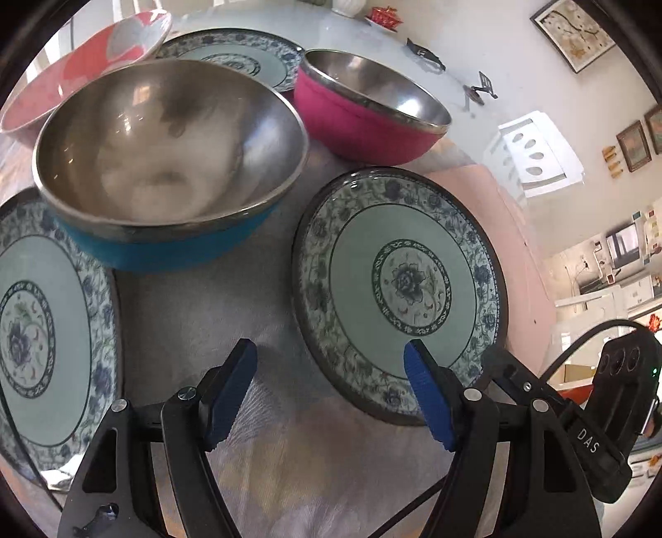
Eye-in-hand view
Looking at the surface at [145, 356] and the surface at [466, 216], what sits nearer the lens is the surface at [145, 356].
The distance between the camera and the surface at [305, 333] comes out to 123mm.
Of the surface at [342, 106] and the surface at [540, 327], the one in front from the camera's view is the surface at [342, 106].
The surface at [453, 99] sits 536mm from the camera.
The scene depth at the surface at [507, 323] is 168mm.
